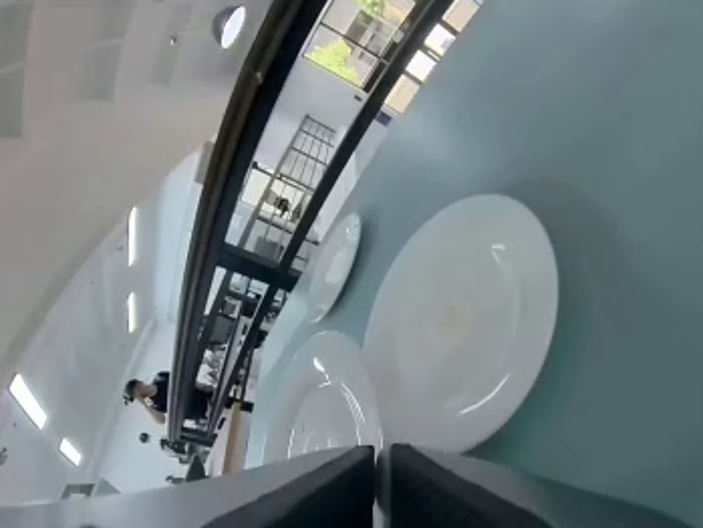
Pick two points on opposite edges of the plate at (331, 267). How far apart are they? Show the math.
Physical size ≈ 15.4 cm
Opposite edges: (306, 315), (356, 216)
Size in pixels = √((356 − 306)² + (315 − 216)²) = 111 px
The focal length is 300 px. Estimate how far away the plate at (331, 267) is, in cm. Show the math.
Depth = focal length × physical size / size in pixels = 300 × 15.4 / 111 = 41.6 cm
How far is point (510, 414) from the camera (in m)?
0.114
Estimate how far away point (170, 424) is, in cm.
142.2
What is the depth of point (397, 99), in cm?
623.4
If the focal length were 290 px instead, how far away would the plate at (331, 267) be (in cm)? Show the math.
Depth = focal length × physical size / size in pixels = 290 × 15.4 / 111 = 40.2 cm
